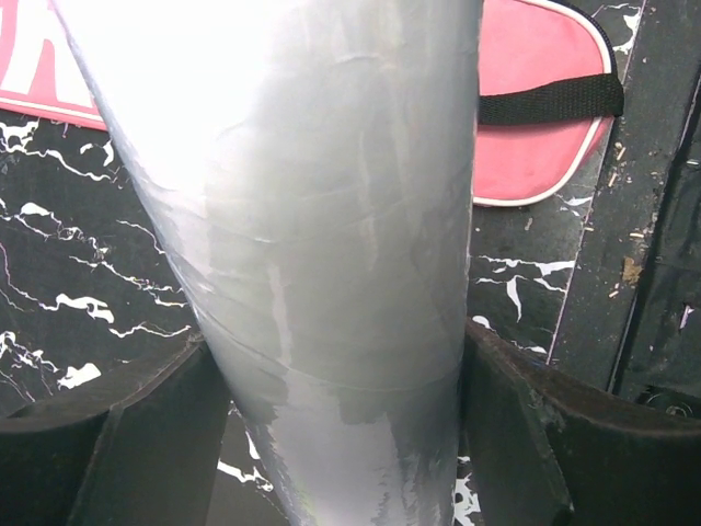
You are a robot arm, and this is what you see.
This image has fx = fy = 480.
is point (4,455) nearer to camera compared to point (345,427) Yep
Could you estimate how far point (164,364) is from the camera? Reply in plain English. That's 99 mm.
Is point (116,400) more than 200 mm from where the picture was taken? Nope
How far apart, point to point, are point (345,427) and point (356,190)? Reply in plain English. approx 56 mm
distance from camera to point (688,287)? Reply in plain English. Close to 234 mm.
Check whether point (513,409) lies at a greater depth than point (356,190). Yep
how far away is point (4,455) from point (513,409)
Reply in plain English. Straight line: 81 mm.
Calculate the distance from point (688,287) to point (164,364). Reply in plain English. Roughly 248 mm.
